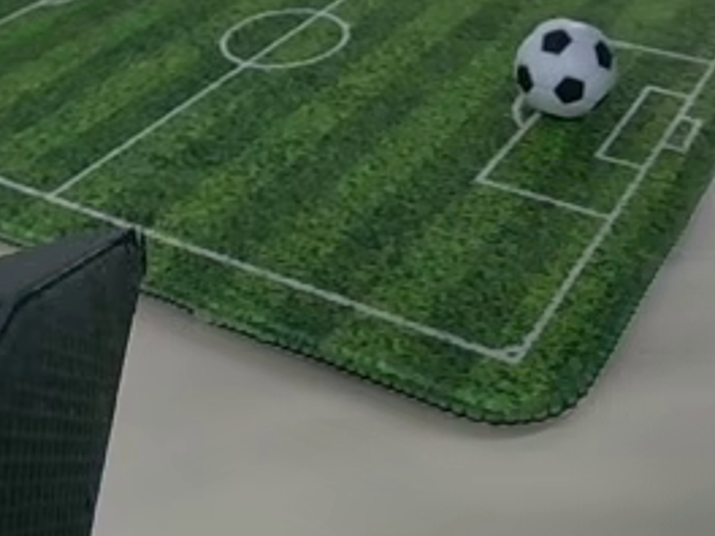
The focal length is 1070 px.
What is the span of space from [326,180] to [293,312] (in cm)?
4.4

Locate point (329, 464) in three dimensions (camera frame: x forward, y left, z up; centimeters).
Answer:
(16.8, 0.4, -3.0)

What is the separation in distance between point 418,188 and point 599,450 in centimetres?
7.8

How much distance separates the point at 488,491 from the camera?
0.529 ft

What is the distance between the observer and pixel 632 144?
9.21 inches

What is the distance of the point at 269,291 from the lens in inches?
7.85

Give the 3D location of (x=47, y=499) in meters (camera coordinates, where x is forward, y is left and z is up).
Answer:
(0.080, 0.022, -0.017)

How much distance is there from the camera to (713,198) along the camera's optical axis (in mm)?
218

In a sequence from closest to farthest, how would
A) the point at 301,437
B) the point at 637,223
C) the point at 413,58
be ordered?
the point at 301,437 < the point at 637,223 < the point at 413,58

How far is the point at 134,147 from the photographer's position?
9.61 inches

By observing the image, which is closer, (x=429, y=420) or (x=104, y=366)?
(x=104, y=366)

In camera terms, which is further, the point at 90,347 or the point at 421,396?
the point at 421,396

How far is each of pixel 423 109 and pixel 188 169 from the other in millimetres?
57

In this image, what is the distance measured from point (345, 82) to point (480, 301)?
0.299 feet

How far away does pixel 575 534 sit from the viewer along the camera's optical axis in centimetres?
15.3

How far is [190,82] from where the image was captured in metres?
0.268

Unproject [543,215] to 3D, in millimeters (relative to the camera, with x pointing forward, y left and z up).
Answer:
(214, -37, 11)

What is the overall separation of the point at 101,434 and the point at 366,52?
0.648 feet

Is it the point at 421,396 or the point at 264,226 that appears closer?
the point at 421,396

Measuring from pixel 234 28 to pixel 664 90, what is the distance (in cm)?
11.8

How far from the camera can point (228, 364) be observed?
187 mm

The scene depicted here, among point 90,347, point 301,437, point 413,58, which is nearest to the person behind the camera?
point 90,347

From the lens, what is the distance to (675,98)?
250mm
